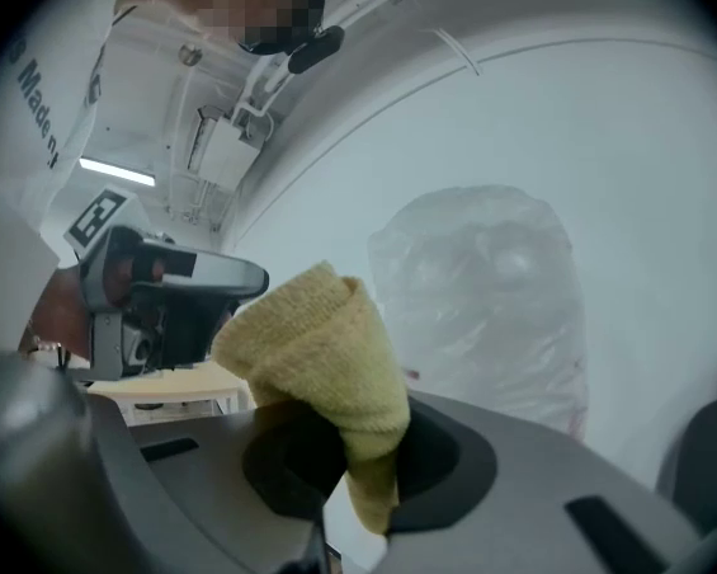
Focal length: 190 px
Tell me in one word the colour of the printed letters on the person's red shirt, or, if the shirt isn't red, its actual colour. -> White
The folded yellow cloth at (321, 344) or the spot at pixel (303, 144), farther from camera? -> spot at pixel (303, 144)
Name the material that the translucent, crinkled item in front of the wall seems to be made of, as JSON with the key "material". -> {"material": "plastic"}
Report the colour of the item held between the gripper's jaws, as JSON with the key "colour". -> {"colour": "yellow"}
